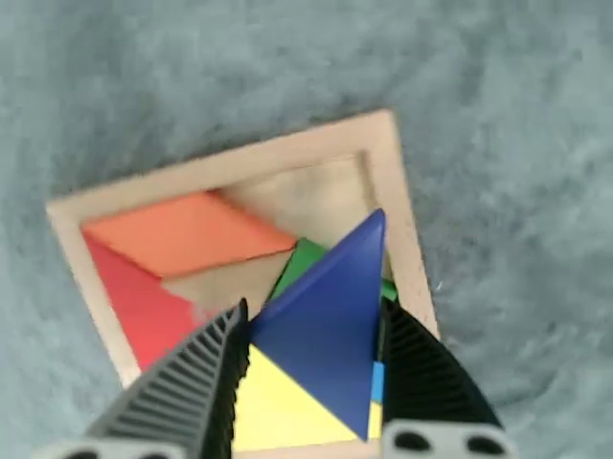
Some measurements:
The surface at column 201, row 187 and the surface at column 185, row 438: which one is nearer to the camera? Tell me briefly.
The closer one is the surface at column 185, row 438.
distance camera the surface at column 105, row 81
Report lengths in millimetres. No need to be exact. Tell me briefly.
150 mm.
What is the depth value of the surface at column 33, row 129 (millimetres)? No need to be exact. Tell me briefly.
Its depth is about 166 mm.
how far away is the surface at column 495, row 343 from the camera in this shot
Report lengths in millimetres. No need to be exact. Tell me briefly.
Roughly 148 mm from the viewpoint.
Measure the surface at column 33, row 129 to the surface at column 190, row 16, straight line. Report lengths in millimetres. No need to be exact. Tell me briefly.
About 80 mm.
Guess how far the surface at column 274, row 24 is from the lens. Report lengths in millimetres. No need to be exact. Tell me briefly.
Estimated at 129 mm.
Estimate the distance between the camera and the surface at column 190, row 16. Report lengths in millimetres. No need to be exact. Tell me briefly.
Approximately 134 mm.
